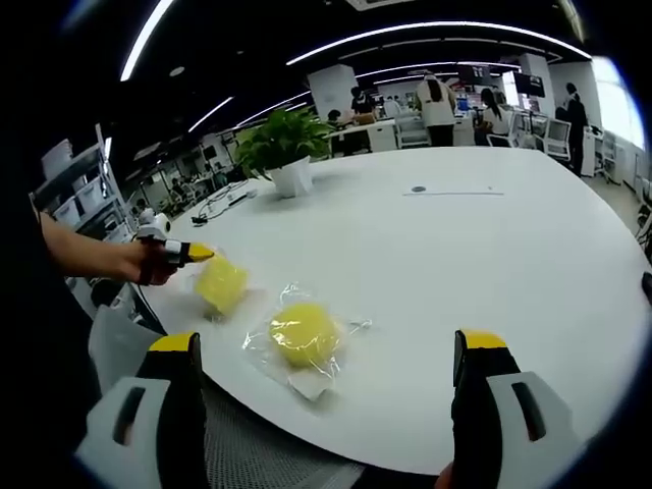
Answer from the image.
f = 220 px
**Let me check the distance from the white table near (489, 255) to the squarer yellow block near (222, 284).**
18.2 inches

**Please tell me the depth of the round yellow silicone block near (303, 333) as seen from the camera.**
9.2 inches

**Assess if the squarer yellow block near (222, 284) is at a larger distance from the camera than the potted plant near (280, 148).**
No

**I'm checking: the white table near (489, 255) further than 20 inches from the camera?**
No

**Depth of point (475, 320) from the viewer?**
8.1 inches

